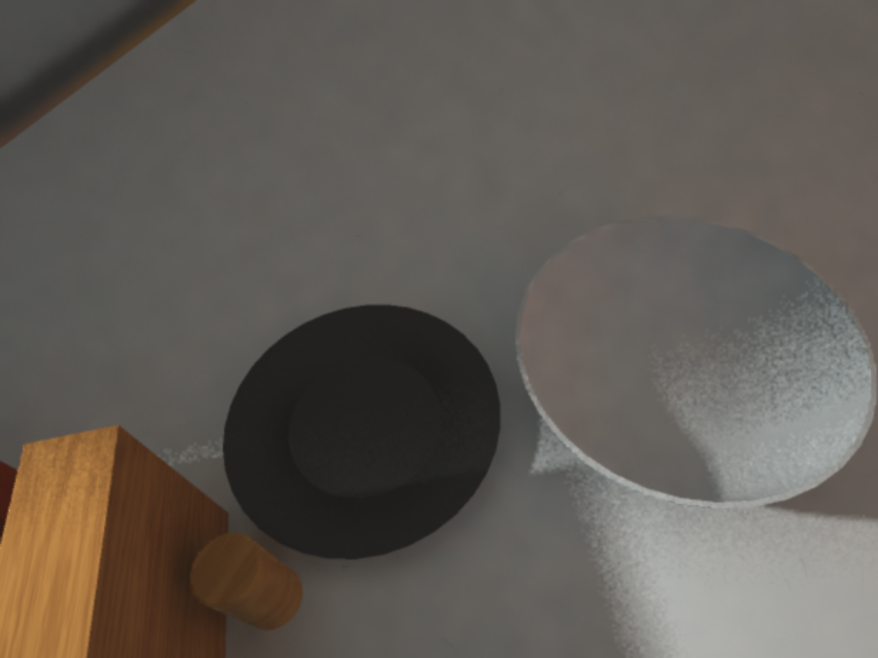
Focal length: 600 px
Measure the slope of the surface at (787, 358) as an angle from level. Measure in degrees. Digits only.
37
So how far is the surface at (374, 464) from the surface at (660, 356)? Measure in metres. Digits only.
0.196
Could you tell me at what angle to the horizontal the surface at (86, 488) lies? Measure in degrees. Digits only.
0
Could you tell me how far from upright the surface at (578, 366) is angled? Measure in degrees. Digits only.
64
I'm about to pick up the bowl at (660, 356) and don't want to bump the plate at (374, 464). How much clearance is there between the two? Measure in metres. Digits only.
0.026
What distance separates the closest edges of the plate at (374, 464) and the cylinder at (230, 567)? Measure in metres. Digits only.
0.008
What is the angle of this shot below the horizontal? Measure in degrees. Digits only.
55
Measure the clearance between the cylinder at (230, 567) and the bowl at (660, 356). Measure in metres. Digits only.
0.153
